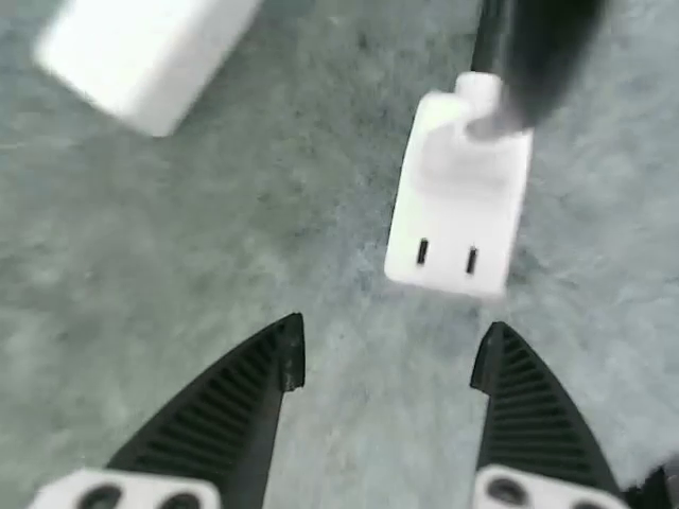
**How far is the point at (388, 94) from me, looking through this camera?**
approximately 5.4 inches

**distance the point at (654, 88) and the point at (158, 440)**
approximately 6.4 inches

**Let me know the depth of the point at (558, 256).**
approximately 6.1 inches

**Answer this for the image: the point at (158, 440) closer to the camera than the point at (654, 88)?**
yes

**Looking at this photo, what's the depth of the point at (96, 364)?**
approximately 5.8 inches

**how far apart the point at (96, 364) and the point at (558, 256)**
approximately 5.9 inches

